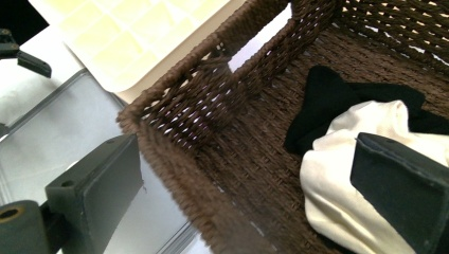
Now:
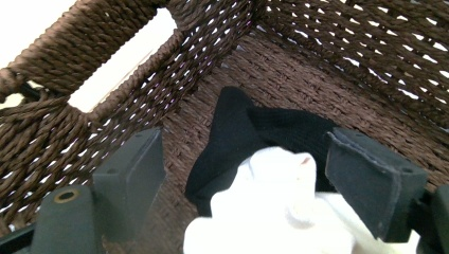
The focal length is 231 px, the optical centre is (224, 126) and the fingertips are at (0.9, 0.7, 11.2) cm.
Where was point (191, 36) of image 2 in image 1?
[296, 25]
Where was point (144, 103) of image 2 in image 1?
[257, 74]
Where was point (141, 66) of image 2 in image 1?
[267, 43]
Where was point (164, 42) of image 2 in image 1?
[282, 28]
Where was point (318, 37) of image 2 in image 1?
[387, 31]
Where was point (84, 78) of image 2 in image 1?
[242, 46]
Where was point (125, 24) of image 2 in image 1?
[272, 11]
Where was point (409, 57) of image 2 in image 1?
out of view
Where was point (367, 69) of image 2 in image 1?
[432, 55]
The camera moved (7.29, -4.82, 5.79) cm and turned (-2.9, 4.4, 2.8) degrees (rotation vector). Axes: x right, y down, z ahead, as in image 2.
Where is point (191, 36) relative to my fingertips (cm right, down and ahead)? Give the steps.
In image 1: (296, 25)
Lens distortion: small
Corrected for the turn = (296, 25) rotated by (2.9, -4.4, -2.8) degrees = (273, 10)
Shift in x = 273 - 191 = 82 px
Pixels from centre = 273 - 224 = 49 px
Depth = (focal length * move right - pixels from centre * move ahead) / shift = (231 * 7.29 - 49 * 5.79) / 82 = (1683.99 - 283.71) / 82 = 1400.28 / 82 = 17.1 cm
Right of the camera = (x - centre x) * depth / focal length = (191 - 224) * 17.1 / 231 = -2.4 cm
Down from the camera = (y - centre y) * depth / focal length = (36 - 126) * 17.1 / 231 = -6.7 cm
Offset = (right, down, depth) - fingertips = (-2.4, -6.7, 17.1) - (0.9, 0.7, 11.2) = (-3.3, -7.4, 5.9) cm
Between the fingers? no
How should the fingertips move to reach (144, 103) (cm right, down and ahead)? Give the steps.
In image 1: (257, 74)
Lens distortion: small
Corrected for the turn = (257, 74) rotated by (2.9, -4.4, -2.8) degrees = (237, 61)
Shift in x = 237 - 144 = 93 px
Pixels from centre = 237 - 224 = 13 px
Depth = (focal length * move right - pixels from centre * move ahead) / shift = (231 * 7.29 - 13 * 5.79) / 93 = (1683.99 - 75.27) / 93 = 1608.72 / 93 = 17.3 cm
Right of the camera = (x - centre x) * depth / focal length = (144 - 224) * 17.3 / 231 = -6.0 cm
Down from the camera = (y - centre y) * depth / focal length = (103 - 126) * 17.3 / 231 = -1.7 cm
Offset = (right, down, depth) - fingertips = (-6.0, -1.7, 17.3) - (0.9, 0.7, 11.2) = (-6.9, -2.4, 6.1) cm
Between the fingers? no
